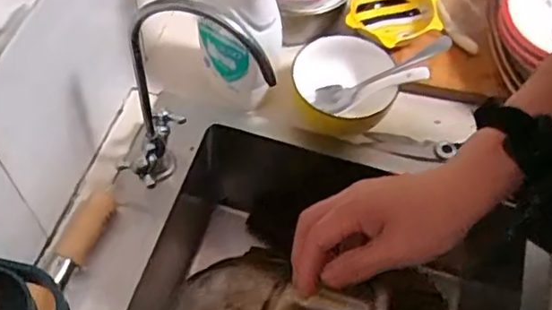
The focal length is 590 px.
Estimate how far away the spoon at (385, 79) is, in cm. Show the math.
Edge pixels: (312, 103), (452, 43)
Physical size across the view ≈ 16.5 cm
Apparent size = √((452 - 312)² + (103 - 43)²) = 152 px
Depth = focal length · physical size / apparent size = 590 · 16.5 / 152 = 64.0 cm
